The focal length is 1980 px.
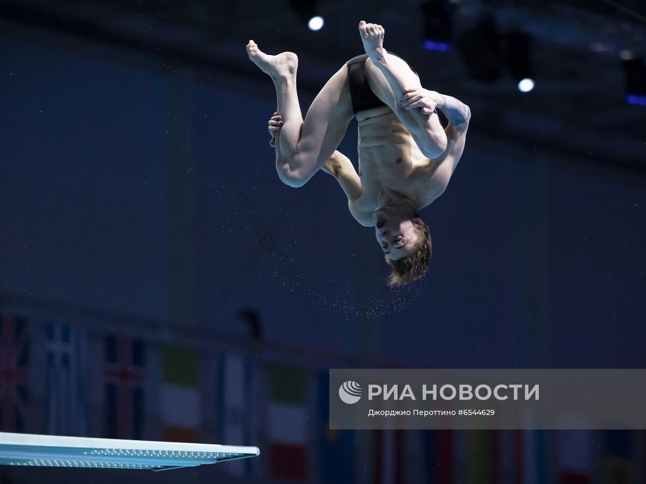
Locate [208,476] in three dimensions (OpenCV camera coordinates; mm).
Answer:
(-821, 1684, 14229)

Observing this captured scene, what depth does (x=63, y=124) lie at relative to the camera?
14662 mm

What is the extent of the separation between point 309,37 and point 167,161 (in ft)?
5.03

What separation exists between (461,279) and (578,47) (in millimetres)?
2126

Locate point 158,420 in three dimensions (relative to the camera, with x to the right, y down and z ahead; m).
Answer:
(-1.16, 1.27, 14.06)

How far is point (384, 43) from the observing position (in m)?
15.4

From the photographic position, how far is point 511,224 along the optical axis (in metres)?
16.3

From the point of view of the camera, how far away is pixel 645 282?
16.2m

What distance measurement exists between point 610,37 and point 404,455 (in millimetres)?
3411

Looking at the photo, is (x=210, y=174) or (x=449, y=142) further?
(x=210, y=174)

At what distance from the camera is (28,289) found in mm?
13975

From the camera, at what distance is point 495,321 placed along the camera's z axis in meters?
15.8

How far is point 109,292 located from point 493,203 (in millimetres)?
3589

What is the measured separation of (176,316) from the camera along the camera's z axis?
48.6 ft

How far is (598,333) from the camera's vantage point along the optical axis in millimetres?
15829

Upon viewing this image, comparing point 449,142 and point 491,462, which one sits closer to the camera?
point 449,142

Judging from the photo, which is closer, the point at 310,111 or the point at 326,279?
the point at 310,111

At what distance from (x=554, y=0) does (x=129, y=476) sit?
4.52 metres

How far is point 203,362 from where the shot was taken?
14393 millimetres

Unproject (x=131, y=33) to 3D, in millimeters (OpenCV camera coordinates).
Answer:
(-1454, -1582, 15075)

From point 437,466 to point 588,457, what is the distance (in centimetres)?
125
